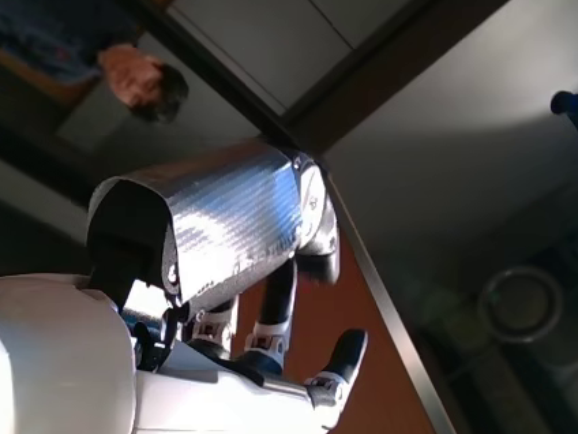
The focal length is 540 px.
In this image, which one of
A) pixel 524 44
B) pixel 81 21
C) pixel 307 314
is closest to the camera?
pixel 307 314

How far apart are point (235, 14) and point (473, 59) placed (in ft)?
3.311

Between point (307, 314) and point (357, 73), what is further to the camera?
point (357, 73)

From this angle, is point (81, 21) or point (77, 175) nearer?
point (77, 175)

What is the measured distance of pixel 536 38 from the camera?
2.251m

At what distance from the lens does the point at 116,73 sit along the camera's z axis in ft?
5.209

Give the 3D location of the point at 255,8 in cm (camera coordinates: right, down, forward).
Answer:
(-14.5, -89.1, 227.9)

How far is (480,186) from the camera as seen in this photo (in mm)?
2704

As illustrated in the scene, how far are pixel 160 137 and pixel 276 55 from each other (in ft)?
2.150

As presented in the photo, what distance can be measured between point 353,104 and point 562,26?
88.4 centimetres

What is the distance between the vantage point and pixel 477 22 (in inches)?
85.20

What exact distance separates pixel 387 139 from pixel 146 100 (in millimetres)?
1163

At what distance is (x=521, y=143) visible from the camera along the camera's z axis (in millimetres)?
2589

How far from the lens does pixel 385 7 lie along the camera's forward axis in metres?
2.414

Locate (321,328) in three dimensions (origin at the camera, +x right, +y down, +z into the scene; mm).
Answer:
(38, 136, 666)

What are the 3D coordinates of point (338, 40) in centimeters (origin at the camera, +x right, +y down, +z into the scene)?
(22.4, -80.6, 245.6)

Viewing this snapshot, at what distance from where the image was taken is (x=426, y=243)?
287.9 centimetres

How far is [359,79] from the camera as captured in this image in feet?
8.064

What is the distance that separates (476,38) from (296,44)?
753 millimetres

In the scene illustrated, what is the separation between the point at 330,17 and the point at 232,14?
1.444 ft

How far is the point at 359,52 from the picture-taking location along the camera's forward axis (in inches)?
98.89

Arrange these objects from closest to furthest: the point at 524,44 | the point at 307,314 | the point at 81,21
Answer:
the point at 307,314 → the point at 81,21 → the point at 524,44
